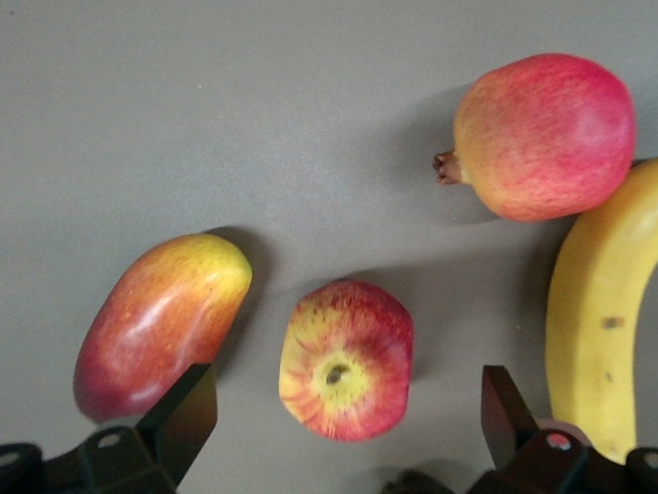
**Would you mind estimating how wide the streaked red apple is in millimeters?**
59 millimeters

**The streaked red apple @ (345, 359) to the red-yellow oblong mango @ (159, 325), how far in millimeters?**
I'd say 94 millimeters.

